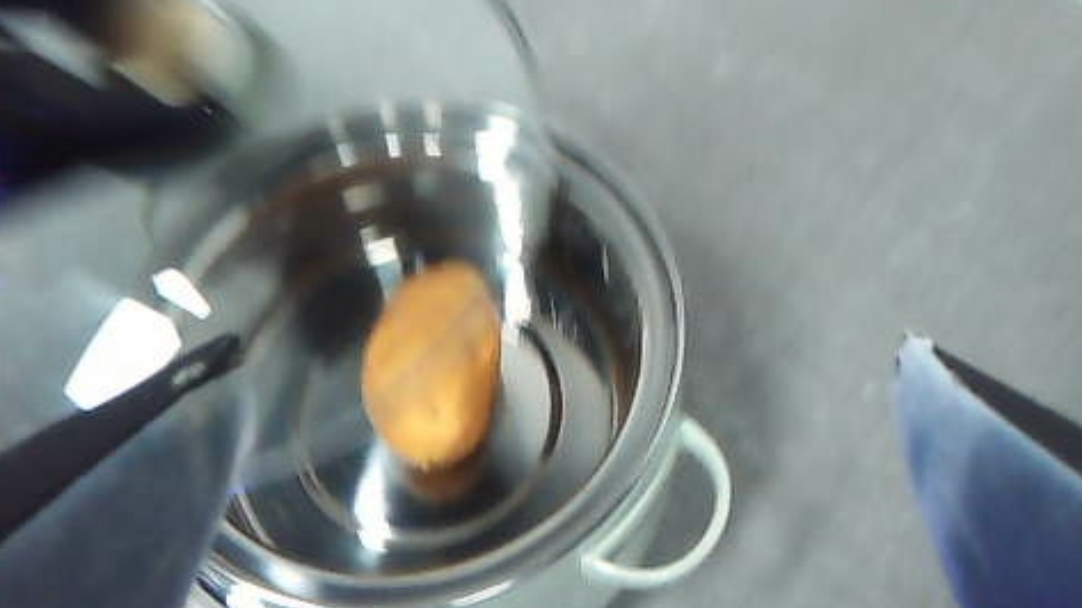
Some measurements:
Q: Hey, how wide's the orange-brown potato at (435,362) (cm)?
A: Around 6.0 centimetres across.
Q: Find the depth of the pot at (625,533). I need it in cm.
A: I'd say 40.4 centimetres.
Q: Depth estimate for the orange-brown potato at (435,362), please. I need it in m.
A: 0.464 metres or so.
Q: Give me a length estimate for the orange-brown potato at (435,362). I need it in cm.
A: close to 9.2 centimetres
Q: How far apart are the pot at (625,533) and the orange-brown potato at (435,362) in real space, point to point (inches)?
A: Close to 4.6 inches.
